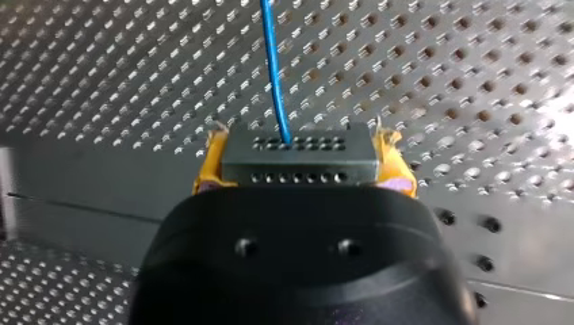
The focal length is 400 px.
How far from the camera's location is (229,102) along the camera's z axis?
32.3cm

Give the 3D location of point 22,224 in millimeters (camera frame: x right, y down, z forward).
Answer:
(-269, 58, 414)

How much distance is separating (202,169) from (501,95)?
231mm

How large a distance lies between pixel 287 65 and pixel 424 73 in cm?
9.8

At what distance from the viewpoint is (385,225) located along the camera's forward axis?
78 mm

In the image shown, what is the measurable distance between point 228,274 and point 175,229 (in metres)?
0.019

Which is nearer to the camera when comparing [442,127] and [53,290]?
[442,127]

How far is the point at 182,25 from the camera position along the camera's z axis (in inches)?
12.54

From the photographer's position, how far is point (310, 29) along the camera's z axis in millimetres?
293

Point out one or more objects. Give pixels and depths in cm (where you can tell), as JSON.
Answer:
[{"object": "connector", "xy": [298, 168], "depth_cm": 11.2}, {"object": "blue cable", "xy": [274, 75]}]

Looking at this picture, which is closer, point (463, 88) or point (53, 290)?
point (463, 88)

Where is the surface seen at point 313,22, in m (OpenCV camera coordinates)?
(0.020, -0.104, 0.292)

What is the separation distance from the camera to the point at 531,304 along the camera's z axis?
294 mm

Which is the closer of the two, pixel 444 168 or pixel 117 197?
pixel 444 168

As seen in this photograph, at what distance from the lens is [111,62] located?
343 millimetres

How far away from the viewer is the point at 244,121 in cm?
32.3

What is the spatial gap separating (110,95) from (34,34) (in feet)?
0.292

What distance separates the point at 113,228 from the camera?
0.384 meters
